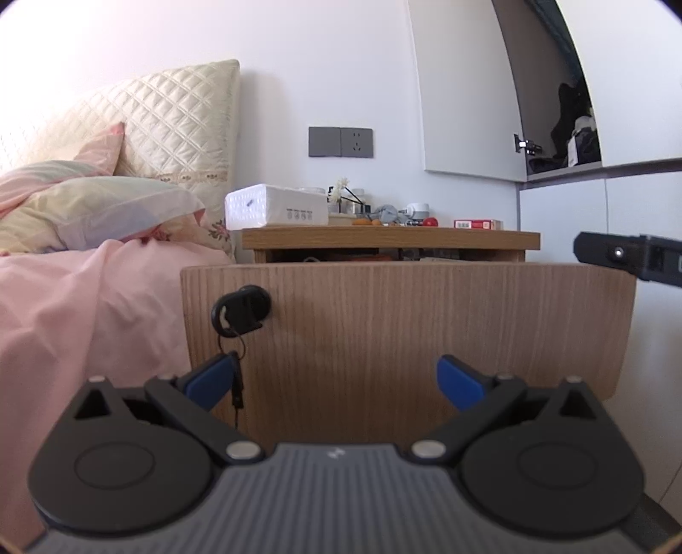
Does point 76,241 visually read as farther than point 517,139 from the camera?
No

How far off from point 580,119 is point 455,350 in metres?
0.978

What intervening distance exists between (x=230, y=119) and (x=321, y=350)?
68.8cm

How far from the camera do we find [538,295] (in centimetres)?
20.0

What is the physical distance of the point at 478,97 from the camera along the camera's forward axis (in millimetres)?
769

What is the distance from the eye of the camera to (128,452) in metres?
0.049

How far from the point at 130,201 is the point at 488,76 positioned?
1.018 m

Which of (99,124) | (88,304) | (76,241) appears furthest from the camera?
(99,124)

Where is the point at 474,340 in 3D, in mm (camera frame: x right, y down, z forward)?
(93, 39, 201)

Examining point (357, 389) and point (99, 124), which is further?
point (99, 124)

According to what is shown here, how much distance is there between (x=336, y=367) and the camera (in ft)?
0.648

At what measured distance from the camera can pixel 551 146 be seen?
80.8 cm

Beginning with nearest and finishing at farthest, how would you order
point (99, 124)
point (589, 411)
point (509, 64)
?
point (589, 411) < point (99, 124) < point (509, 64)

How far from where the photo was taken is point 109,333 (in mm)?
193

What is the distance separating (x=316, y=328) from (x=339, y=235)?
0.187 metres

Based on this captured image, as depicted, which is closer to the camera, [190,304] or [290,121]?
[190,304]

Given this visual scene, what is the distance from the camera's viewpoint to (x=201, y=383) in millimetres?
101

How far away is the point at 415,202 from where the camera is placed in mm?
827

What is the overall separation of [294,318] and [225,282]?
4.8 centimetres

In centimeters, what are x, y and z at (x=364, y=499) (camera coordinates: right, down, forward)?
(0.4, 3.8, 4.6)

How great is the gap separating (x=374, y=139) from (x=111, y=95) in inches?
29.74

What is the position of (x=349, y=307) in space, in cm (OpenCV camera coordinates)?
(0.6, 1.5, 19.2)

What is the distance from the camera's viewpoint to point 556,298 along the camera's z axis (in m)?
0.201
